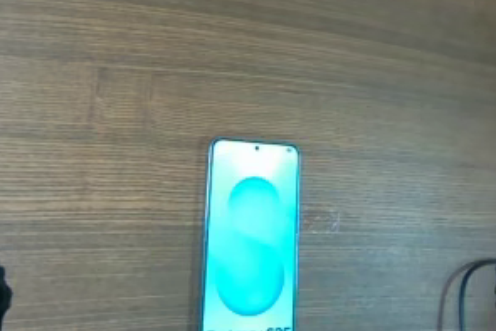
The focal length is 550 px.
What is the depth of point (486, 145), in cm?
49.6
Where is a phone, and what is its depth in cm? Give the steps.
Position in the image: (253, 167)
Edge pixels: (204, 246), (297, 250)
Size in pixels = √((297 - 204)² + (250 - 246)²) = 93 px
Actual size ≈ 6.8 cm
Distance = focal length × actual size / size in pixels = 550 × 6.8 / 93 = 40.2 cm
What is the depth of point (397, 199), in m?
0.445
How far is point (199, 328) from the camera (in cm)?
35.9
